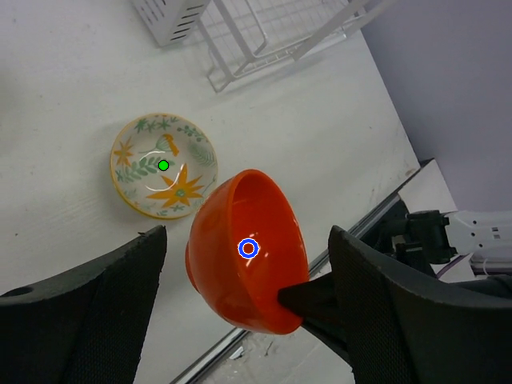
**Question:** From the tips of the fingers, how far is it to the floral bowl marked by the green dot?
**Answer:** 28 cm

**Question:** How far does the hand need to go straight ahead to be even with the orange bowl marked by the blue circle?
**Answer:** 6 cm

